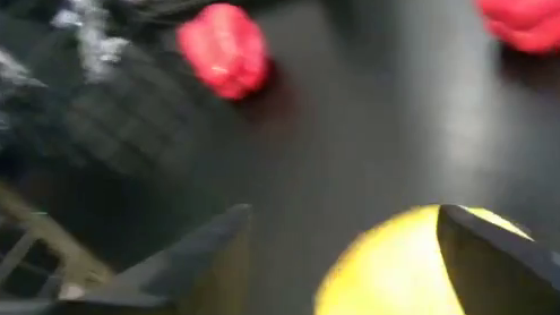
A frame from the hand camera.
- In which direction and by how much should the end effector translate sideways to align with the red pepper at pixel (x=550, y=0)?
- 4.3 in right.
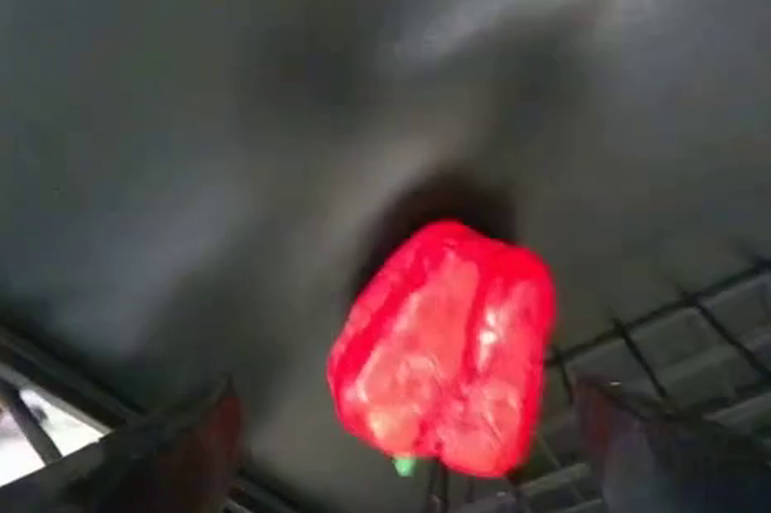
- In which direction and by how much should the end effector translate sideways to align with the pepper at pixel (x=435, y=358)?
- 0.4 in right.
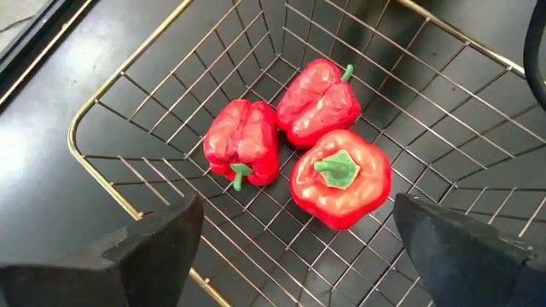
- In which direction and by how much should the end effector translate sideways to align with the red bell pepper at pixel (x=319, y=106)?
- 1.1 in right.
